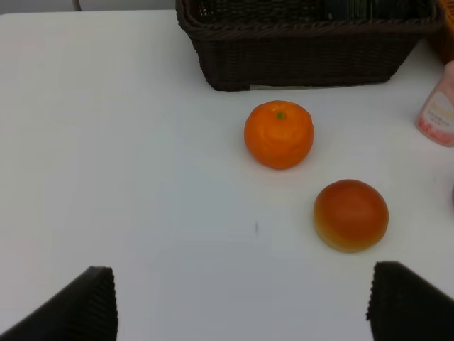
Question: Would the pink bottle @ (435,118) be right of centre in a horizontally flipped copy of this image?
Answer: No.

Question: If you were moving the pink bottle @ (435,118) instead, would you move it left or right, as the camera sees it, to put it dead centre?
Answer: Left.

